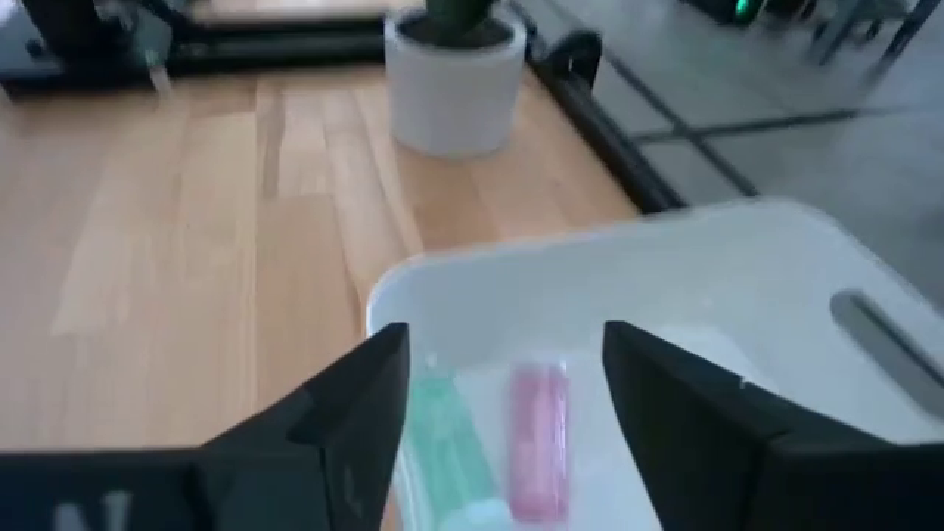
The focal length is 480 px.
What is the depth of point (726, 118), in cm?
200.6
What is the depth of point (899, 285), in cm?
17.3
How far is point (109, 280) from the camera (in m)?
0.253
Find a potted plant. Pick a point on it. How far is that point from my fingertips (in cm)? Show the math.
Where the fingertips would meet: pixel (516, 344), depth ≈ 10.9 cm
Potted plant: pixel (453, 43), depth ≈ 31.1 cm
Forward = object depth − fingertip depth = 31.1 − 10.9 = 20.2 cm
Right of the fingertips ≈ -2.1 cm
Down from the fingertips ≈ -16.2 cm
Straight-line distance = √(forward² + right² + down²) = √(20.2² + (-2.1)² + (-16.2)²) = 26.0 cm
